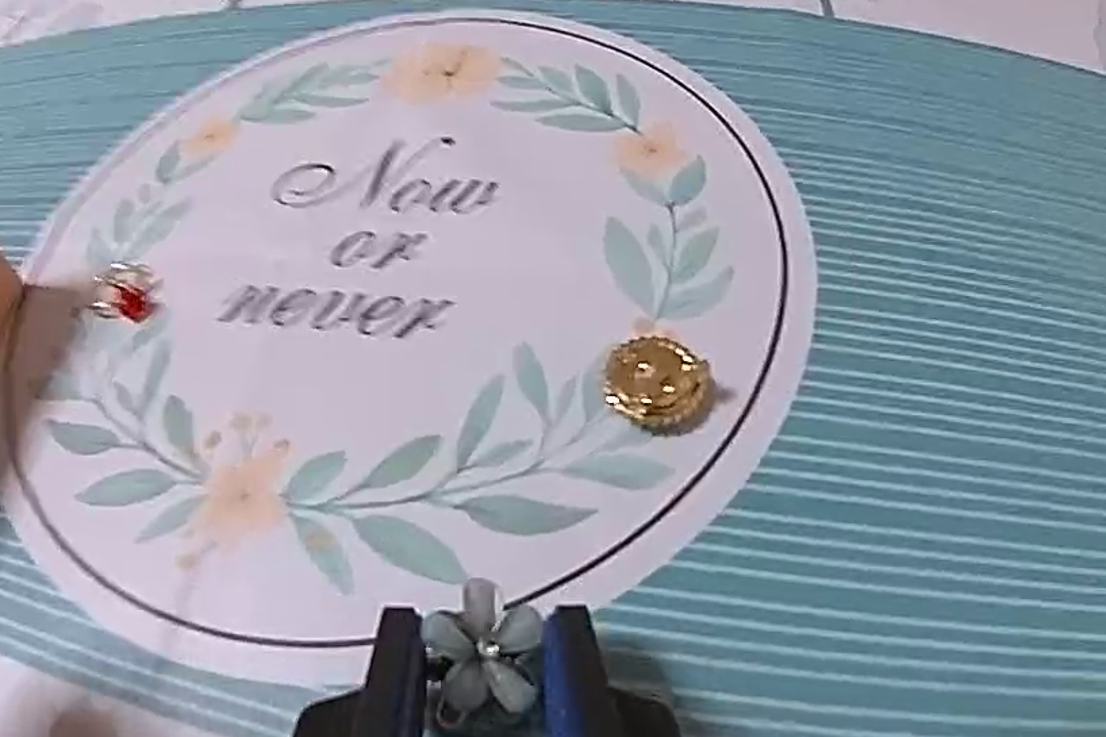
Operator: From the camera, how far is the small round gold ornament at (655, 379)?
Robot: Roughly 15.5 cm.
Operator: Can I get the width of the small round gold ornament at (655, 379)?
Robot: Roughly 2.1 cm.
